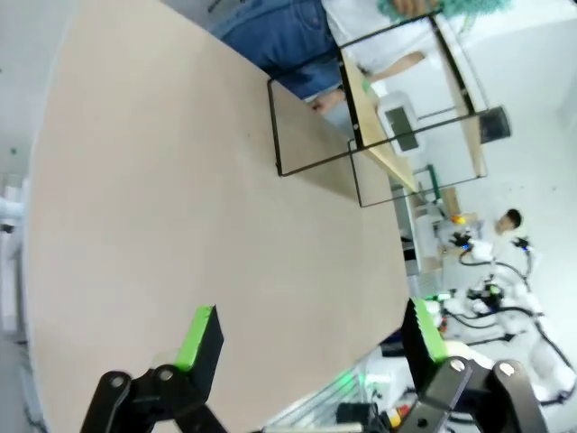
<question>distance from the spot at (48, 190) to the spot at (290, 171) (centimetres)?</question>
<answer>About 42.3 cm, straight-line.</answer>
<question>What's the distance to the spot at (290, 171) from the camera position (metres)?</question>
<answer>The camera is 0.592 m from the spot at (290, 171).</answer>
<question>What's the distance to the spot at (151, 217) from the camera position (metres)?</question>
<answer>The depth is 0.333 m.</answer>
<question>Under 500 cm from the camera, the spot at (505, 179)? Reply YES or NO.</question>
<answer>YES</answer>
